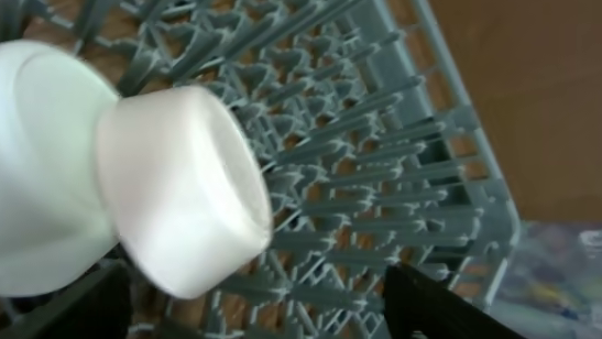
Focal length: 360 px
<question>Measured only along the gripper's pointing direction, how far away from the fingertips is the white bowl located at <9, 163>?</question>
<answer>~3.9 cm.</answer>
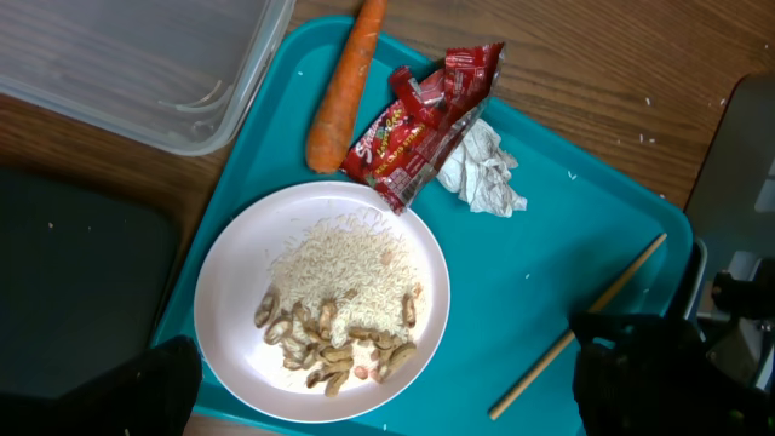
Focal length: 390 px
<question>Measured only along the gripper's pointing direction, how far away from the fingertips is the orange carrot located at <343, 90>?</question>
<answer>~19.7 cm.</answer>
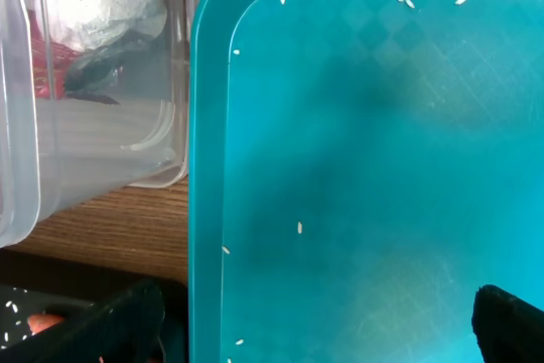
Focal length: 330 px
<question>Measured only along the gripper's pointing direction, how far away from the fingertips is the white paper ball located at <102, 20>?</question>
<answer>~8.3 cm.</answer>
